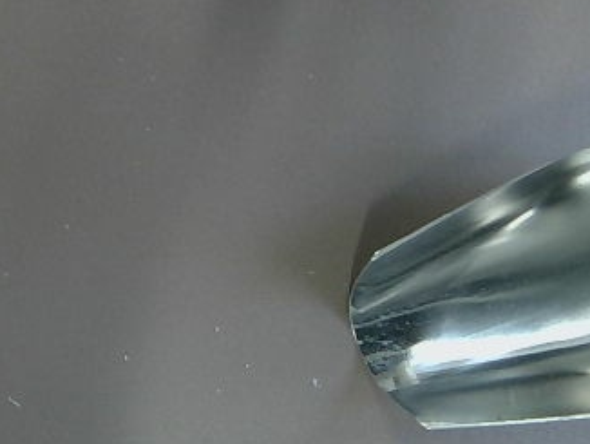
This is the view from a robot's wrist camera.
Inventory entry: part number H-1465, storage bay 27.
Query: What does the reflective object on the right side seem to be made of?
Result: Shiny metal
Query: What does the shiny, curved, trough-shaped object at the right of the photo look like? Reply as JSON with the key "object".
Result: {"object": "scoop"}
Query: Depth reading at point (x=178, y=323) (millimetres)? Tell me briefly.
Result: Somewhere near 329mm.
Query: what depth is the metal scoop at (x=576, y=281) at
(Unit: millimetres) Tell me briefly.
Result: Maybe 326mm.
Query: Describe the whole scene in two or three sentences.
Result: A shiny, curved metal piece that looks like a scoop comes in from the right side over a plain grey surface. The surface is mostly empty, with a few tiny pale specks scattered on it. A soft shadow falls beside the metal piece.
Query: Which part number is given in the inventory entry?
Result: The part number is H-1465.
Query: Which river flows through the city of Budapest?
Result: The Danube
